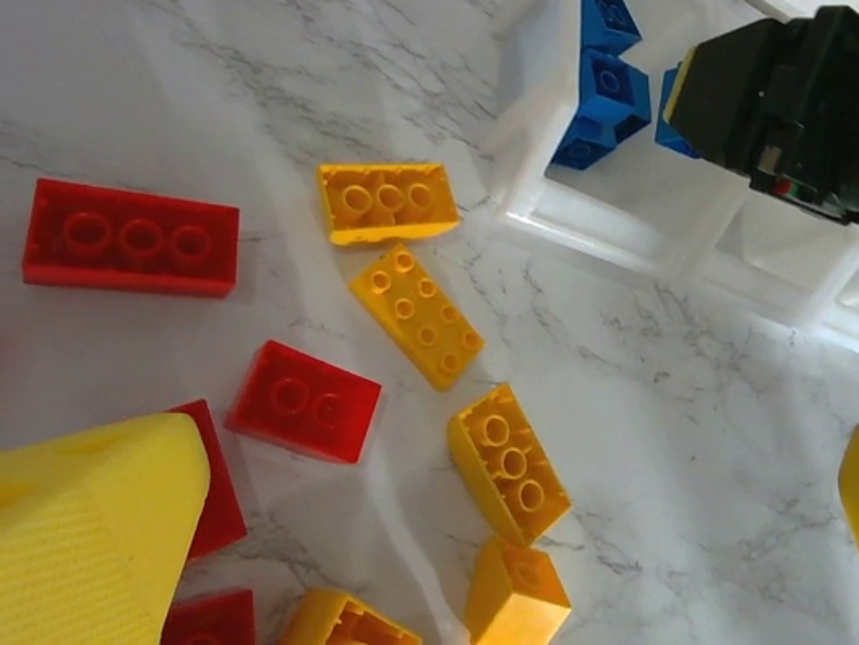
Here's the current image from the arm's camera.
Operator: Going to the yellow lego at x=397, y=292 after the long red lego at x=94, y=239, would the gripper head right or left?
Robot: right
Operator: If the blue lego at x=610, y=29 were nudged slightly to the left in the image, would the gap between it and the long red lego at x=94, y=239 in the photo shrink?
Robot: yes
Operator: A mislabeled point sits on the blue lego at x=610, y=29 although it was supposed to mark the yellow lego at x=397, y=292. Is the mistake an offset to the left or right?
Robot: right
